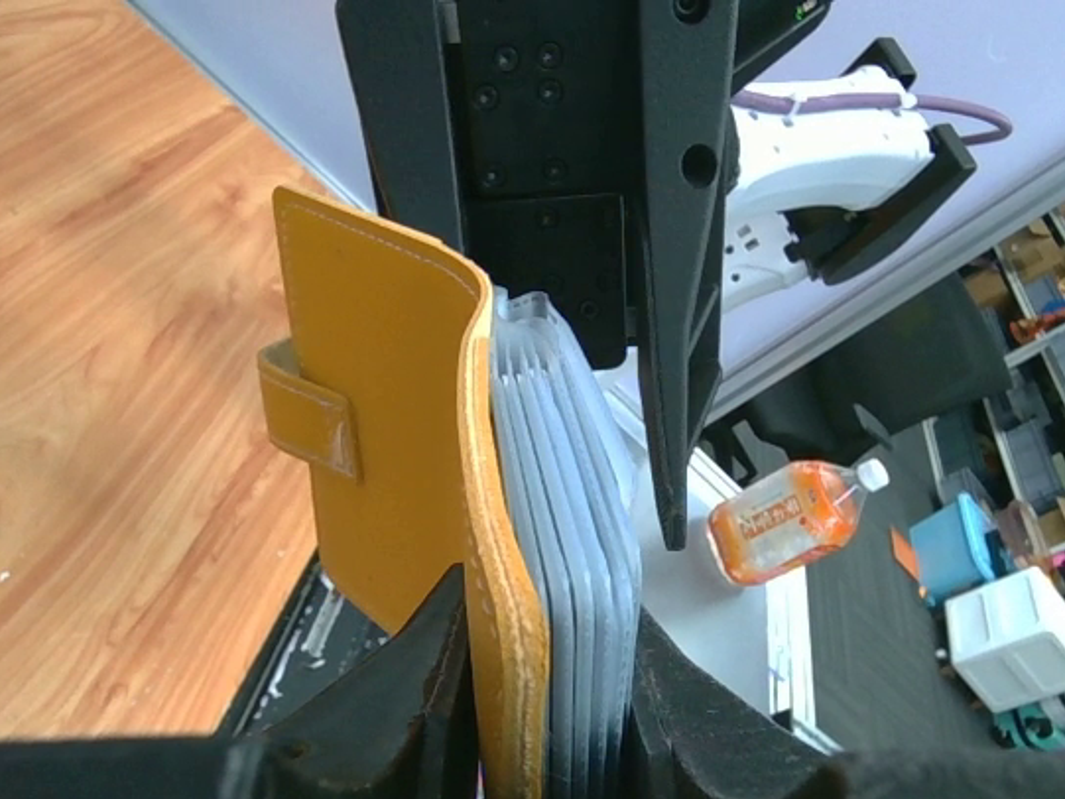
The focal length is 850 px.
In a photo editor, should I drag the tan leather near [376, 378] right or left to bring it horizontally closer to the orange bottle near [788, 520]?

right

If a pointer landed on the orange bottle near [788, 520] when it was meant for the tan leather, which direction would correct it, left or right?

left

